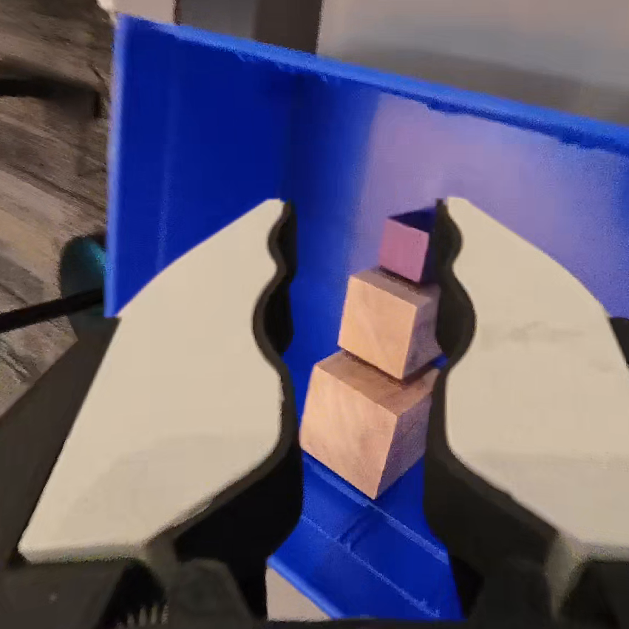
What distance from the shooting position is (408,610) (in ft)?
0.850

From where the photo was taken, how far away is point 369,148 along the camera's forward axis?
302 millimetres

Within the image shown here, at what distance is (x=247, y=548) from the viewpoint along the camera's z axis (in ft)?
0.248

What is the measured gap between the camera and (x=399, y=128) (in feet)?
0.941

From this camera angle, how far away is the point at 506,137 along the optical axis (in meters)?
0.253

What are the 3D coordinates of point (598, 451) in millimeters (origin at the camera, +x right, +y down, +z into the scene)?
(35, 16, 71)

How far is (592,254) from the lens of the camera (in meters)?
0.243

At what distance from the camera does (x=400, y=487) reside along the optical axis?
312 mm

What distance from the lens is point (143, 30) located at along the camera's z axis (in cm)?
25.1

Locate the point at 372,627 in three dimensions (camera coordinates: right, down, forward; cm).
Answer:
(0.6, 2.7, 5.4)

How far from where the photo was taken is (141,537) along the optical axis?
0.067 metres
